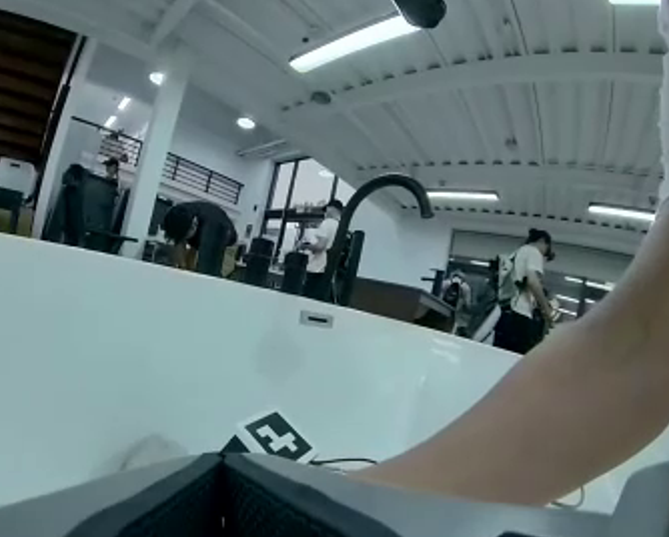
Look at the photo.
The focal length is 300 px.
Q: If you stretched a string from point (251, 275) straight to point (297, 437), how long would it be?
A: 296 mm
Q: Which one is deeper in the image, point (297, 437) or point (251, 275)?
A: point (251, 275)
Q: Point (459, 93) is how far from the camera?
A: 2929 mm
